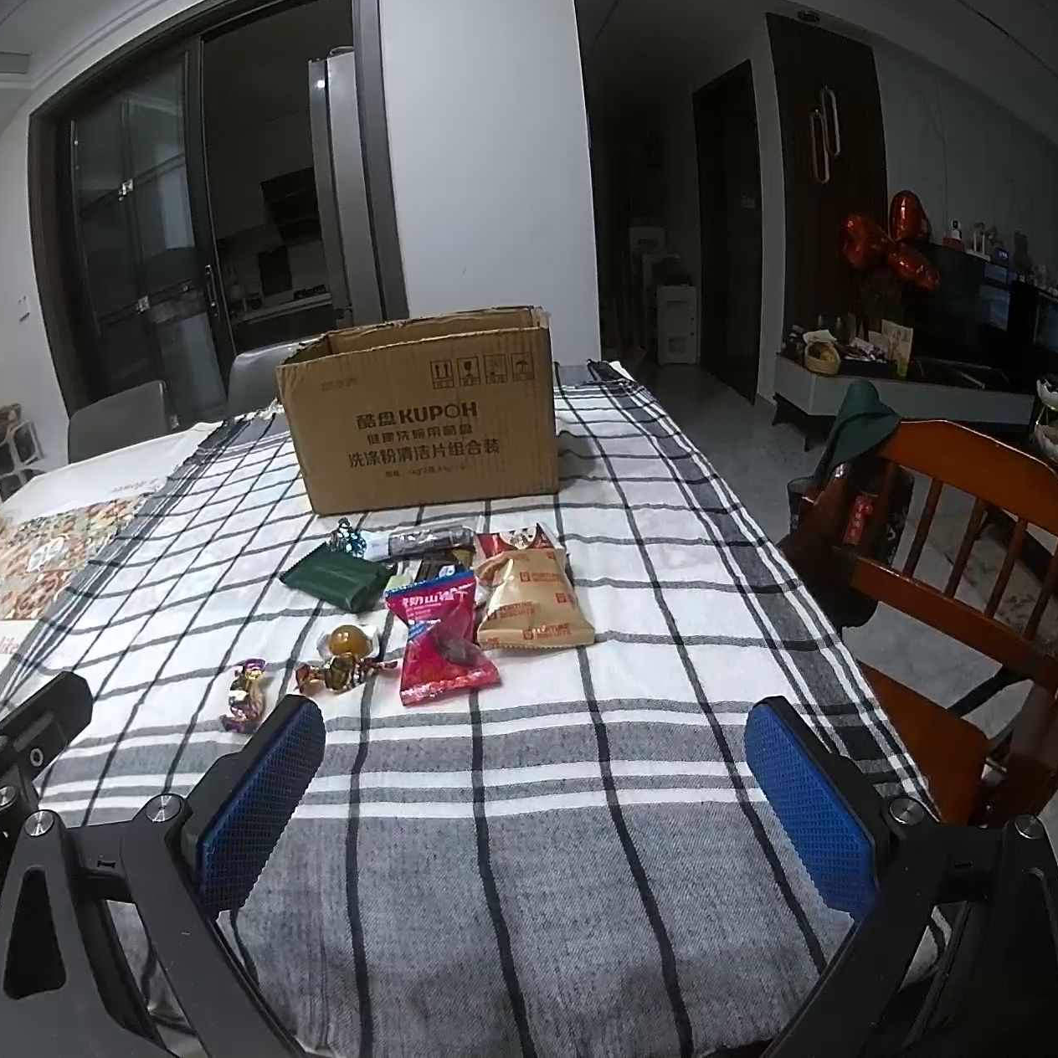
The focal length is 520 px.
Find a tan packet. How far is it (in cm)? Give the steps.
Pixel: (533, 610)
Edge pixels: (533, 547), (536, 649)
Span in the image = √((536 − 533)² + (649 − 547)²) = 102 px
Real span ≈ 6.5 cm
Depth = focal length × real span ÷ span in the image = 520 × 6.5 ÷ 102 = 33.1 cm
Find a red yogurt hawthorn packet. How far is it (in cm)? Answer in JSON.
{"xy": [444, 659], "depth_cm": 28.5}
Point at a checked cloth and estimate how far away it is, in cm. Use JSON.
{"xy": [557, 860], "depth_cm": 19.5}
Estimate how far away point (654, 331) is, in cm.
345.7
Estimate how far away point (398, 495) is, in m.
0.460
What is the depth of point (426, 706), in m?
0.275
